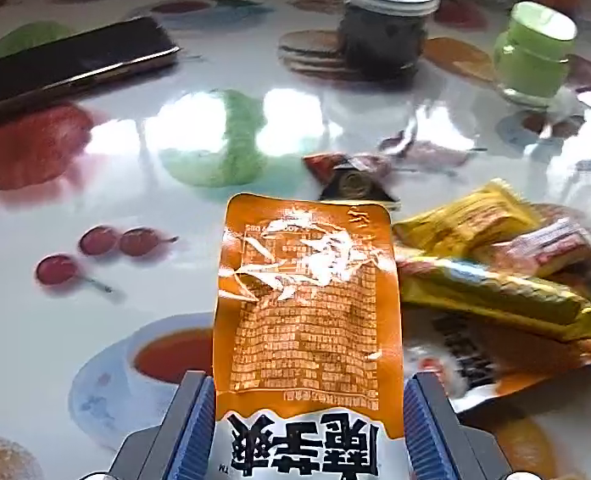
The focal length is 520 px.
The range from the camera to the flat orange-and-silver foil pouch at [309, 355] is 13 cm.
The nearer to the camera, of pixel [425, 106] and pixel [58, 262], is pixel [58, 262].
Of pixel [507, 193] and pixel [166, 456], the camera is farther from pixel [507, 193].
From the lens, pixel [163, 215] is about 25 cm away.
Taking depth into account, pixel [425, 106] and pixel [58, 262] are 25 cm apart.
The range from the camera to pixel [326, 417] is 12 cm.
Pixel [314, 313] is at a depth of 14 cm.
